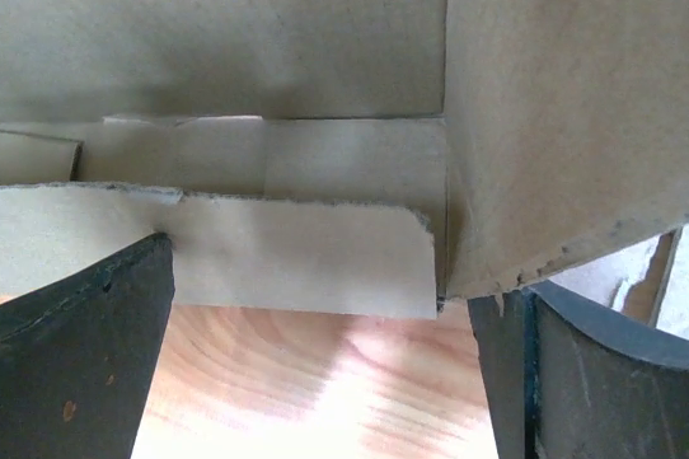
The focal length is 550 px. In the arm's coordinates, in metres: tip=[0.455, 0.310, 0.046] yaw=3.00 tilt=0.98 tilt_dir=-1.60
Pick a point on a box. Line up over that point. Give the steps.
Box: pixel (529, 61)
Going straight down, the gripper lands at: (317, 248)
Gap right in the image ≈ 0.047 m
Gap up in the image ≈ 0.029 m
Image right, in the arm's axes = (cos(yaw), sin(yaw)) = (cos(3.00), sin(3.00)) = (-0.990, 0.141)
Image up, in the arm's axes = (-sin(yaw), cos(yaw)) = (-0.141, -0.990)
Move = gap right * image right + gap up * image up = 0.047 * (-0.990, 0.141) + 0.029 * (-0.141, -0.990) = (-0.051, -0.022) m
Target = tip + move = (0.455, 0.310) + (-0.051, -0.022) = (0.404, 0.288) m
Length of the move = sqrt((-0.051)^2 + (-0.022)^2) = 0.056 m
Already lined up (within 0.02 m)? 0.056 >= 0.02, so no
